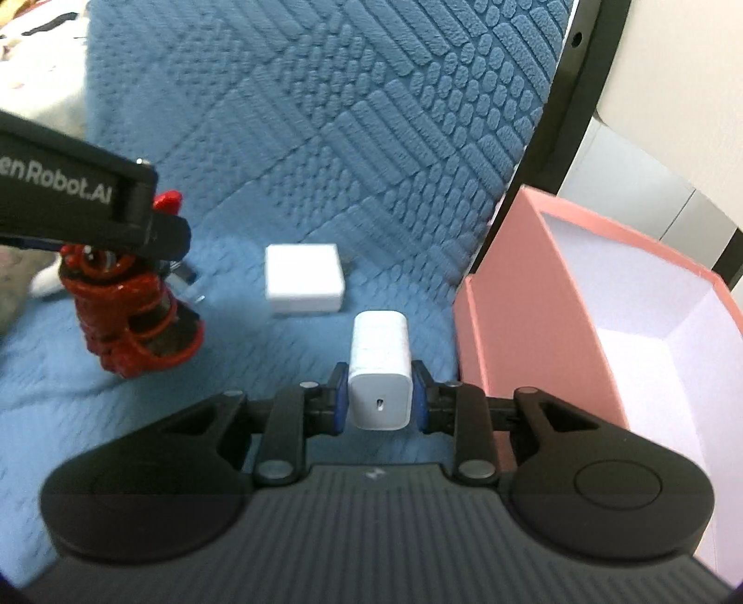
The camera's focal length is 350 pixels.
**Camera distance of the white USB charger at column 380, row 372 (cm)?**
Approx. 12.0 cm.

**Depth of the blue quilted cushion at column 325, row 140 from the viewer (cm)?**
Approx. 21.4 cm.

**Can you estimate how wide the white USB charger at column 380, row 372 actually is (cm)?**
Approx. 2.3 cm.

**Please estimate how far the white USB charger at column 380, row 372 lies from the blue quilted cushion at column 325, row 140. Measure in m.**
Approx. 0.167 m.

